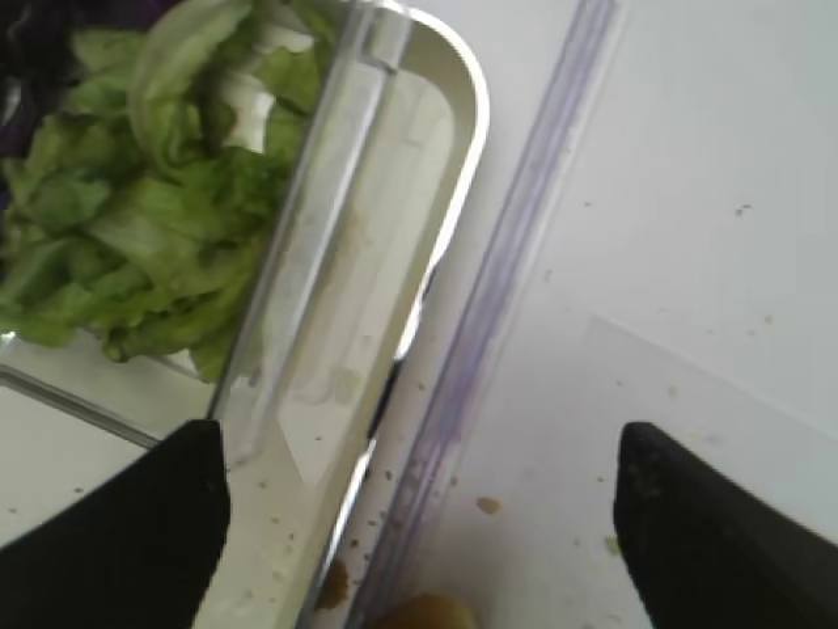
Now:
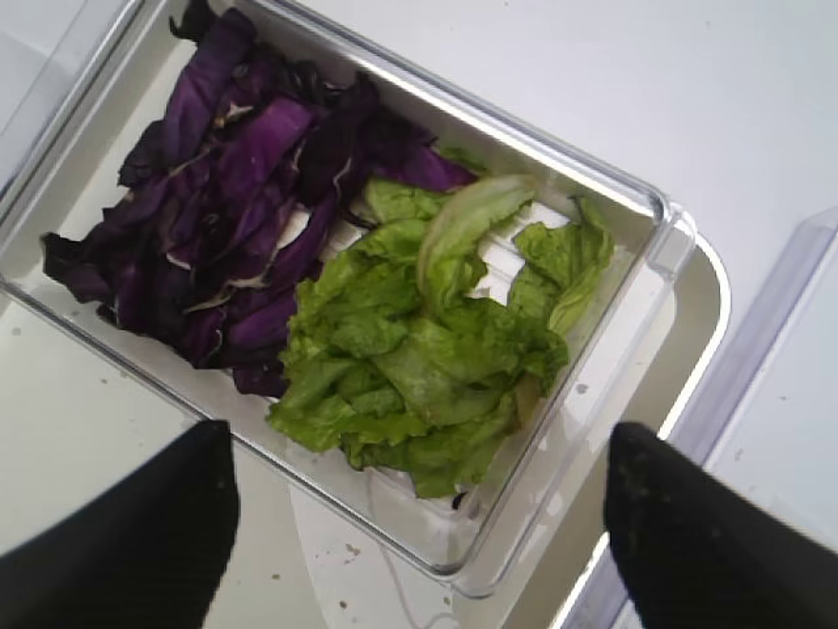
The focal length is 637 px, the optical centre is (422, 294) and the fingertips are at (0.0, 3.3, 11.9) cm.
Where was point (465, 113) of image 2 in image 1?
out of view
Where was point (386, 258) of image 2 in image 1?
[97, 116]
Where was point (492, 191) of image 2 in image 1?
[196, 12]
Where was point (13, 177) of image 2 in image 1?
out of view
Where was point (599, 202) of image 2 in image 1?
[314, 2]
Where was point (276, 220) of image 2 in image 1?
out of view
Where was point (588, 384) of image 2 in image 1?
[313, 213]
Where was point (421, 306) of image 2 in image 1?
[143, 164]
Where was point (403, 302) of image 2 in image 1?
[103, 158]
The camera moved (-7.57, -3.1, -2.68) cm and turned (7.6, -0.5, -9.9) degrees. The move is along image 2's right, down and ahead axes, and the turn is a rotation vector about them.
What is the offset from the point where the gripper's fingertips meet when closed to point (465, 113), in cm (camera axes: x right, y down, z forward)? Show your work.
Match in image 1: out of view, so can't triangulate
Depth by eye ≈ 22.1 cm
Right of the camera = (x - centre x) × depth / focal length = (465 - 422) × 22.1 / 637 = 1.5 cm
Down from the camera = (y - centre y) × depth / focal length = (113 - 294) × 22.1 / 637 = -6.3 cm
From the fingertips = (right, down, depth) - fingertips = (1.5, -6.3, 22.1) - (0.0, 3.3, 11.9) = (1.5, -9.6, 10.2) cm
Would the fingertips close on that exact spot? no
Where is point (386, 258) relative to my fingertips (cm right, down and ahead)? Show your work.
Match in image 1: (97, 116)
Lens distortion: small
With the camera's turn undone = (97, 116) rotated by (-7.6, 0.5, 9.9) degrees = (141, 154)
Parallax in x = 141 - 386 = -245 px
Pixels from centre = 141 - 422 = -281 px
Depth = (focal length × move right - pixels from centre × move ahead) / parallax = (637 × (-7.57) - (-281) × (-2.68)) / (-245) = (-4822.09 - 753.08) / (-245) = -5575.17 / (-245) = 22.8 cm
Right of the camera = (x - centre x) × depth / focal length = (386 - 422) × 22.8 / 637 = -1.3 cm
Down from the camera = (y - centre y) × depth / focal length = (258 - 294) × 22.8 / 637 = -1.3 cm
From the fingertips = (right, down, depth) - fingertips = (-1.3, -1.3, 22.8) - (0.0, 3.3, 11.9) = (-1.3, -4.6, 10.9) cm
Would the fingertips close on that exact spot? no
